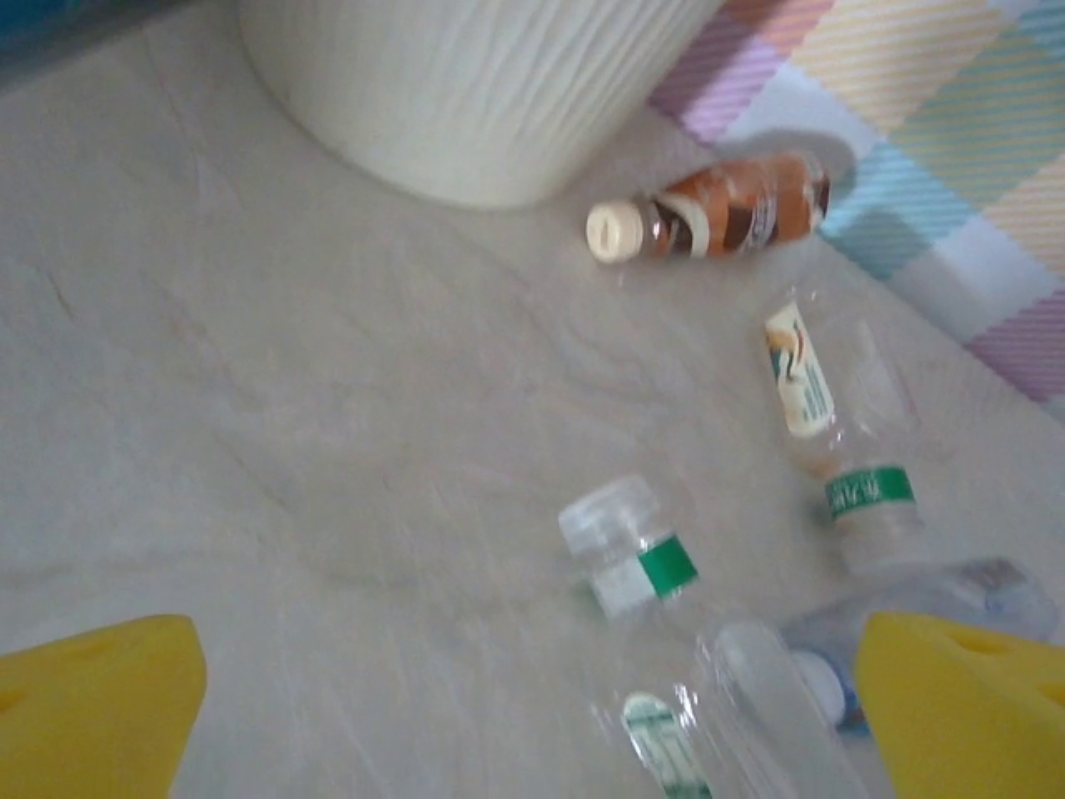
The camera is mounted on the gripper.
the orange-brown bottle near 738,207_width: 50 millimeters
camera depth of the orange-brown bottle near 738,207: 377 millimeters
